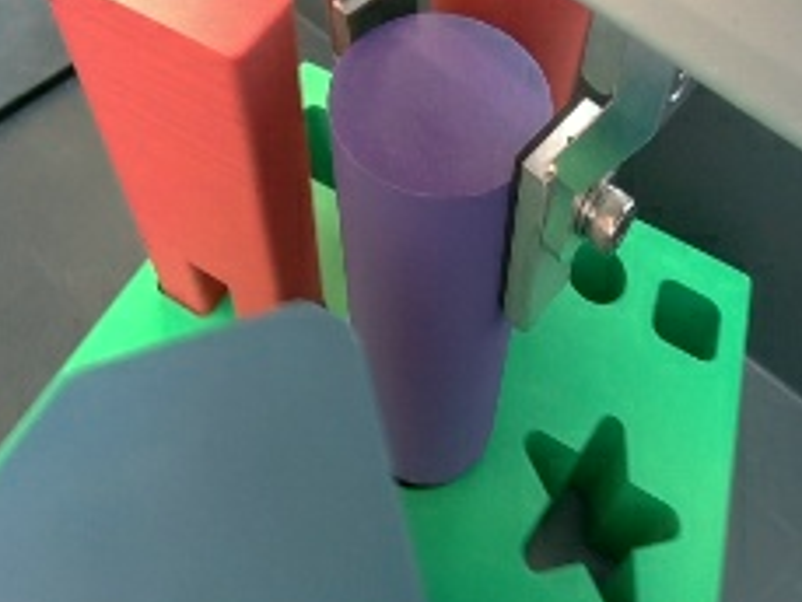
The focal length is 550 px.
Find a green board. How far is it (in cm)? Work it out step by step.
Position in the image: (572, 579)
Endpoints: (443, 488), (726, 513)
Size in pixels = sqrt((726 - 443)**2 + (513 - 488)**2) = 284 px
Physical size ~ 9.9 cm
Distance = focal length * physical size / size in pixels = 550 * 9.9 / 284 = 19.2 cm
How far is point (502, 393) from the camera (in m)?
0.205
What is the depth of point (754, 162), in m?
0.248
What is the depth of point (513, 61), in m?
0.137
